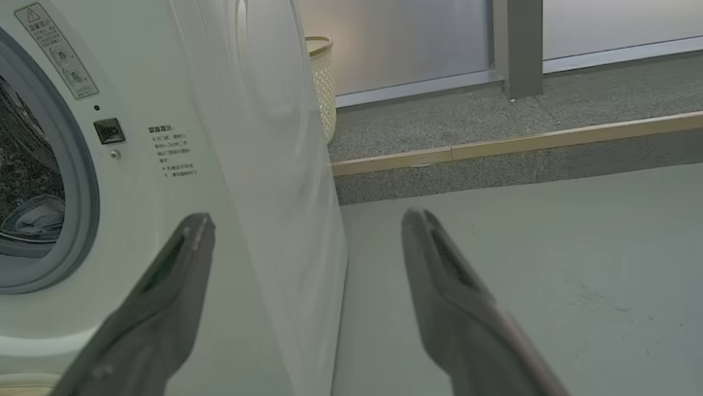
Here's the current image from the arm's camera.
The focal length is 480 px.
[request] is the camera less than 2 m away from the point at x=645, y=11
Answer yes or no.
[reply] yes
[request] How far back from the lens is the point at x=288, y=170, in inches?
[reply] approximately 24 in
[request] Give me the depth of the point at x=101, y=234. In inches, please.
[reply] approximately 18 in
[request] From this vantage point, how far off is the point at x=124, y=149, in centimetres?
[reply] approximately 41 cm
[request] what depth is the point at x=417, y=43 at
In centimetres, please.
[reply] approximately 128 cm
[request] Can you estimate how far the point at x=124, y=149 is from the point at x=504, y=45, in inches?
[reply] approximately 41 in
